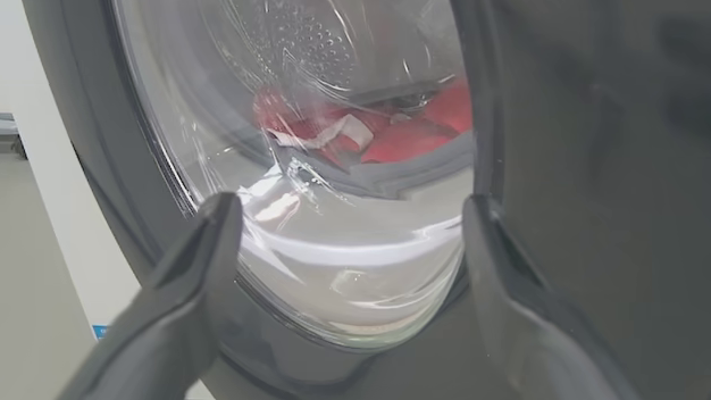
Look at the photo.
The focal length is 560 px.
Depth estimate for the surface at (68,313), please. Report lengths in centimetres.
67.9 cm.
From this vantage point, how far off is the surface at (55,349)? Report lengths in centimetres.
63.4 cm.
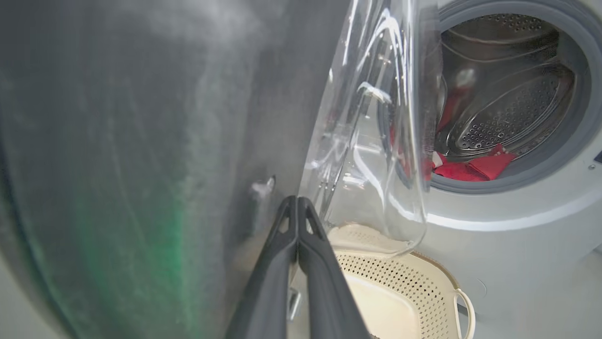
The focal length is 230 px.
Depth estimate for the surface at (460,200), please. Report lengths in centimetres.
43.7 cm.
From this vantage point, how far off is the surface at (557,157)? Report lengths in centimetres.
34.1 cm.
